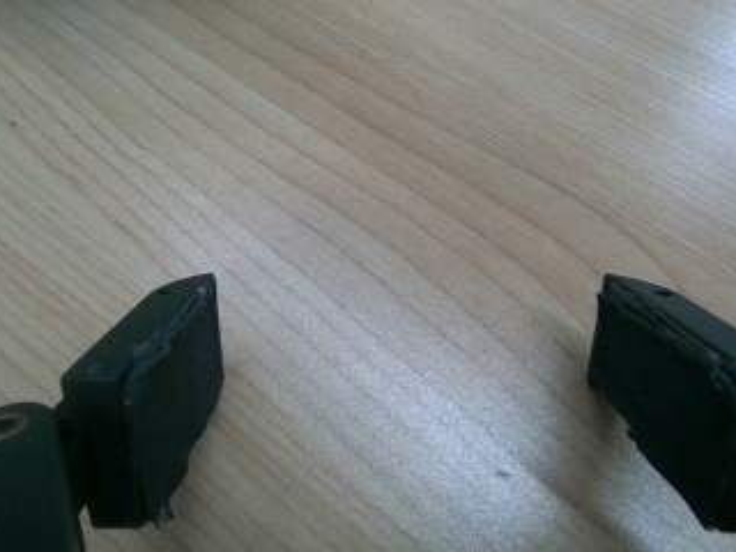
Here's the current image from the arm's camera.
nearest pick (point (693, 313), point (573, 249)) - point (693, 313)
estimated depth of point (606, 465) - 9.5 cm
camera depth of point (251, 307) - 11.1 cm
